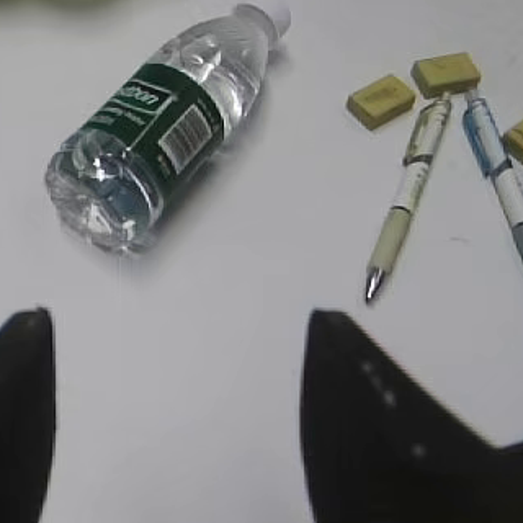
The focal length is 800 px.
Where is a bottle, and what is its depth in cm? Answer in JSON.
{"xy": [162, 128], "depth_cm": 38.0}
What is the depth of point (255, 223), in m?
0.411
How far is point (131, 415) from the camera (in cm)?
34.9
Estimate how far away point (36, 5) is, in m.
0.516
